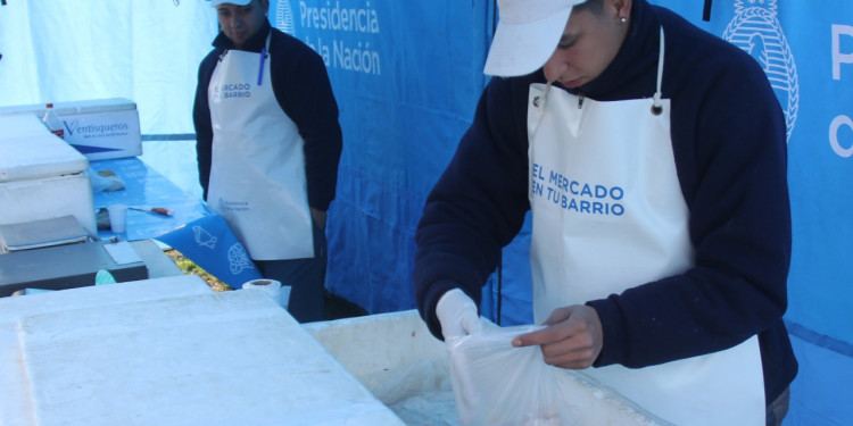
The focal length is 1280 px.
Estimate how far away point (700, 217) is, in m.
2.12
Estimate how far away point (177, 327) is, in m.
2.00
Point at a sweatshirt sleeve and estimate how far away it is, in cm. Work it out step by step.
Position in the image: (717, 230)
Opposite edges: (673, 359), (762, 73)
Size in pixels = √((762 - 673)² + (359 - 73)²) = 300 px
Physical size ≈ 49.3 cm
Depth = focal length · physical size / size in pixels = 1280 · 49.3 / 300 = 210.3 cm
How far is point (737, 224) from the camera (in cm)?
207.6
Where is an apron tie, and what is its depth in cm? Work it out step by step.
Position in the image: (660, 80)
Opposite edges: (656, 115), (662, 27)
Size in pixels = √((662 - 656)² + (115 - 27)²) = 88 px
Physical size ≈ 14.8 cm
Depth = focal length · physical size / size in pixels = 1280 · 14.8 / 88 = 215.3 cm
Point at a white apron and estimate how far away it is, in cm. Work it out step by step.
Position in the image: (257, 163)
Opposite edges: (232, 51), (280, 258)
Size in pixels = √((280 - 232)² + (258 - 51)²) = 212 px
Physical size ≈ 58.8 cm
Depth = focal length · physical size / size in pixels = 1280 · 58.8 / 212 = 355.0 cm
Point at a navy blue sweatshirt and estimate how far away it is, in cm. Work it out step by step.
Position in the image: (292, 100)
Opposite edges: (220, 34), (336, 184)
Size in pixels = √((336 - 220)² + (184 - 34)²) = 190 px
Physical size ≈ 51.8 cm
Depth = focal length · physical size / size in pixels = 1280 · 51.8 / 190 = 349.0 cm
